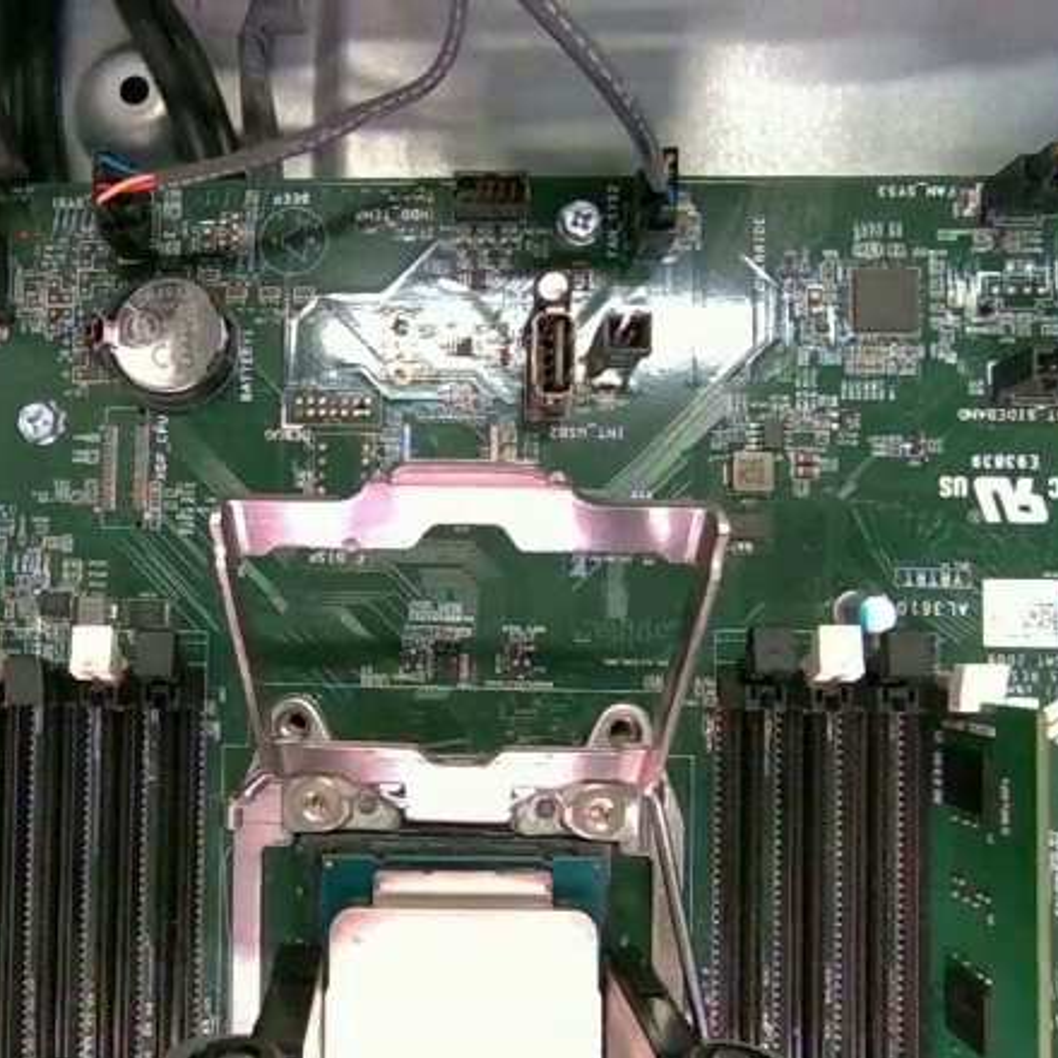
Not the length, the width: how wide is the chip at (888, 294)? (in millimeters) approx. 12 millimeters
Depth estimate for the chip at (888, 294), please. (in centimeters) approx. 16.2 centimeters
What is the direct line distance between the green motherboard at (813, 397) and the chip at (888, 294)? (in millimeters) approx. 22 millimeters
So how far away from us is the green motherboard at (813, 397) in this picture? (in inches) approx. 6.4 inches
